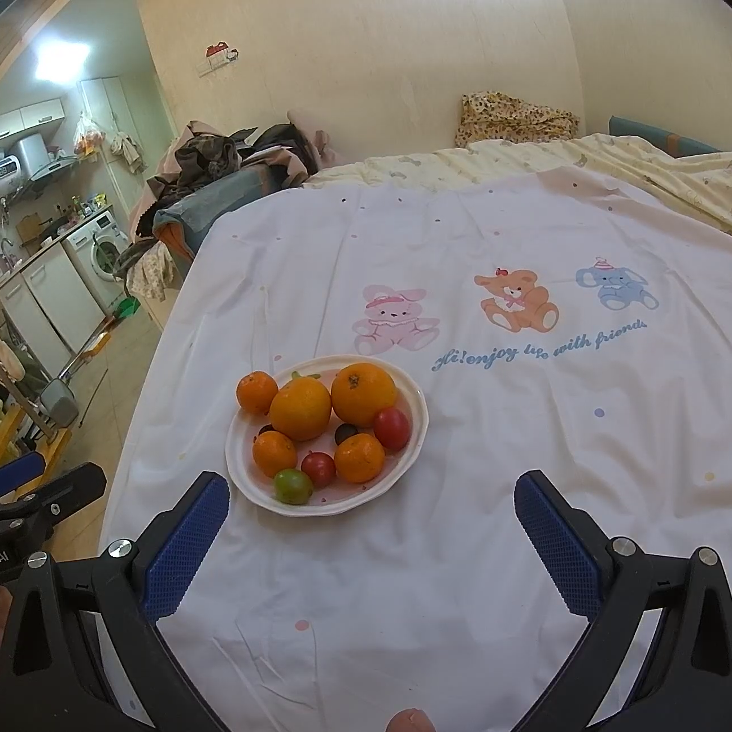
range the green fruit @ (292, 484) to the plate @ (239, 431) = 106 mm.
gripper opening for the red tomato @ (390, 423) = 31 mm.
